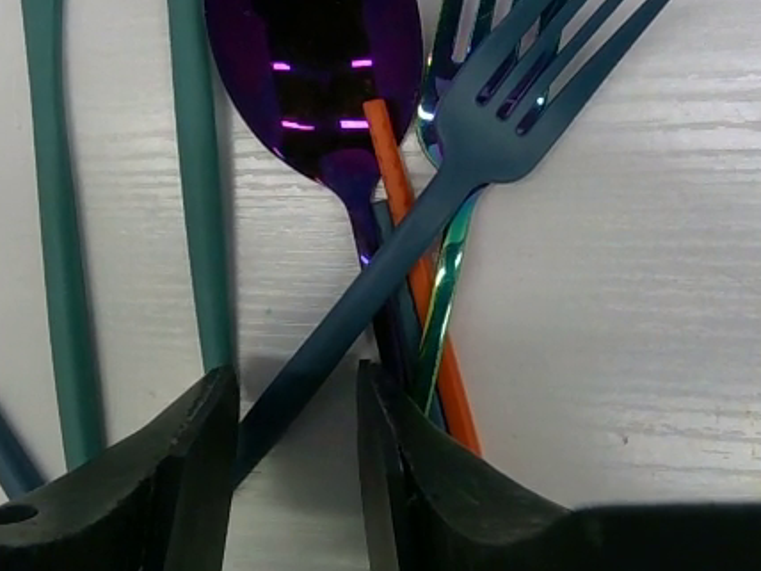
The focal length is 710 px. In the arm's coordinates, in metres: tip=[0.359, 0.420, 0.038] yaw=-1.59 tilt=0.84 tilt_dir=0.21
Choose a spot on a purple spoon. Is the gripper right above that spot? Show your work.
Purple spoon: pixel (312, 31)
Where the gripper would land: (297, 384)
Error right in the image ≈ 0.009 m
Error up in the image ≈ 0.068 m
Image right, in the arm's axes = (cos(yaw), sin(yaw)) = (cos(-1.59), sin(-1.59)) = (-0.019, -1.000)
Image up, in the arm's axes = (-sin(yaw), cos(yaw)) = (1.000, -0.019)
Move = error right * image right + error up * image up = 0.009 * (-0.019, -1.000) + 0.068 * (1.000, -0.019) = (0.068, -0.010) m
New position = tip + move = (0.359, 0.420) + (0.068, -0.010) = (0.427, 0.410) m
Distance to move = sqrt(0.068^2 + (-0.010)^2) = 0.069 m
Lined up (within 0.02 m)? 0.069 >= 0.02, so no
